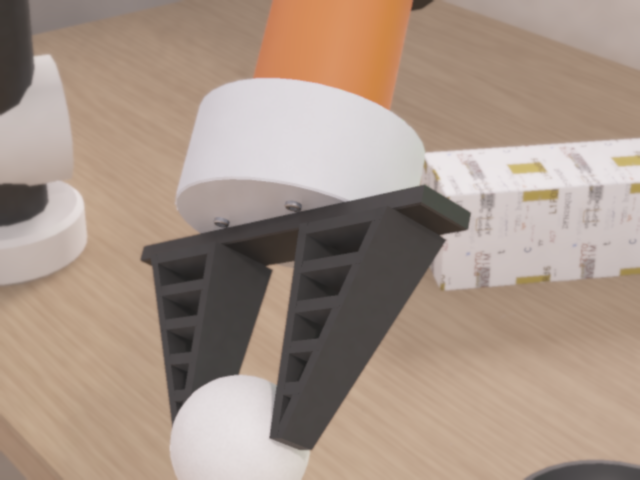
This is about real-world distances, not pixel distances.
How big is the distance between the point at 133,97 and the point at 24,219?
31.4 centimetres

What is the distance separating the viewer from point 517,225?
843 millimetres

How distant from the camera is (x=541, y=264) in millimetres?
861

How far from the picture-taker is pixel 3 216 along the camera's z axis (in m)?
0.863

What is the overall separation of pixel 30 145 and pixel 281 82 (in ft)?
1.647

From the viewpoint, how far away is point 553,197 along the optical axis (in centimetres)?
83.8

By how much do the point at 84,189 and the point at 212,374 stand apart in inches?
24.90

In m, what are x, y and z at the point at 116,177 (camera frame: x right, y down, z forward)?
(-0.162, -0.050, 1.015)

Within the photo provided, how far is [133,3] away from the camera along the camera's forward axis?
137.4 cm

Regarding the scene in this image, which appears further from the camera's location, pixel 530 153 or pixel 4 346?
pixel 530 153

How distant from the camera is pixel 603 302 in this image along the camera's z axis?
84.6cm

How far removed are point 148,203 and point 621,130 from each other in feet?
1.353

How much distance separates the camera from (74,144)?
107.2 centimetres

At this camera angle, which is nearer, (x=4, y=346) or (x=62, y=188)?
(x=4, y=346)

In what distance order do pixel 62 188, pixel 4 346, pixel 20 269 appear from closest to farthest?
pixel 4 346, pixel 20 269, pixel 62 188

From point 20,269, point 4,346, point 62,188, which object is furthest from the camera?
point 62,188

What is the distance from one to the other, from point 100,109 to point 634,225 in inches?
19.89

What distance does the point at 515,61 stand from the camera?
4.077 ft

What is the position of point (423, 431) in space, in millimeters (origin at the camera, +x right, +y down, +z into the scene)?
(58, 108, 723)

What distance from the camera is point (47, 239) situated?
0.862m

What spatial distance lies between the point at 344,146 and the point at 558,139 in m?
0.745

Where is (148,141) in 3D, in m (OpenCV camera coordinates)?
(-0.144, -0.083, 1.077)
